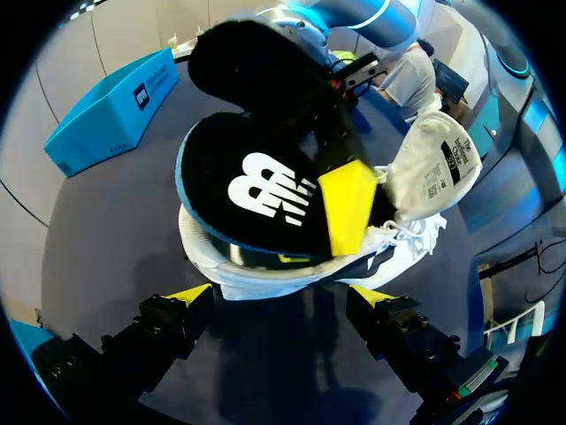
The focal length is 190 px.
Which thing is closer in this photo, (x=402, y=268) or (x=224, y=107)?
(x=402, y=268)

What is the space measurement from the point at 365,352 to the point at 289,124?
23.8 centimetres

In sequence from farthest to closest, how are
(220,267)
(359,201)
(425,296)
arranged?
(425,296) > (220,267) > (359,201)

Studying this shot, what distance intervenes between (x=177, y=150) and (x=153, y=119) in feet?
0.589

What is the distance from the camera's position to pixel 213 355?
0.148 m

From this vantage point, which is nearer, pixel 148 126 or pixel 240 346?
pixel 240 346

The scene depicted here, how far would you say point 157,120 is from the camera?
1.037 feet

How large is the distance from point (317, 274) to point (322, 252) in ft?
0.102

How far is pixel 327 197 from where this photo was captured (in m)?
0.082

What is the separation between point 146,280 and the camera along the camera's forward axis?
17.7cm

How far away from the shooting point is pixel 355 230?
0.077 meters

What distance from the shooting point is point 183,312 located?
6.9 centimetres

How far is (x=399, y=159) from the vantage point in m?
0.119

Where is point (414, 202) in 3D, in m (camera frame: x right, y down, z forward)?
(0.093, -0.010, 0.107)

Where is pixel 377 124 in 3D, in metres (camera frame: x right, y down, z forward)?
(0.213, -0.205, 0.340)

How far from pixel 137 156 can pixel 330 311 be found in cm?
40.3

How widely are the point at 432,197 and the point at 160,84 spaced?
58.4 cm

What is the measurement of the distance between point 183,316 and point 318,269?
0.080 m

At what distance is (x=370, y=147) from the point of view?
299 millimetres

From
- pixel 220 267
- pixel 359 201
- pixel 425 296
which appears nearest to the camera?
pixel 359 201

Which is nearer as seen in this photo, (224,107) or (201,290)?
(201,290)

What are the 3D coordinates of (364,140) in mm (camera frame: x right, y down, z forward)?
(157, -144, 308)

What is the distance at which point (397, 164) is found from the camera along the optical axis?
122 mm
